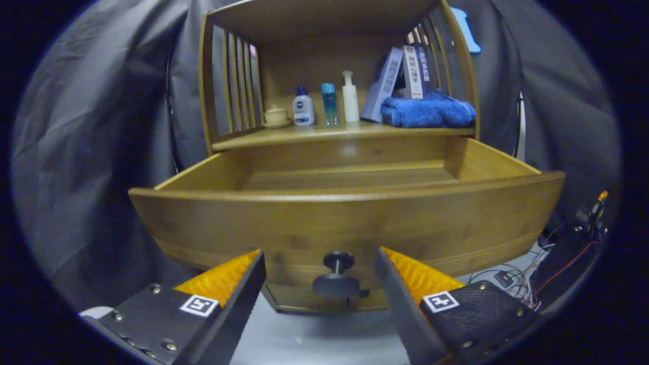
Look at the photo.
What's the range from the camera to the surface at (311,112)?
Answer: 59.5 cm
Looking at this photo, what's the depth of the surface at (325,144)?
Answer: 46.6 cm
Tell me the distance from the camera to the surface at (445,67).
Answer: 35.8 cm
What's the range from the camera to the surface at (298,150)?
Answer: 47.8 cm
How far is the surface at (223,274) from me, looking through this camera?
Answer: 10.2 cm
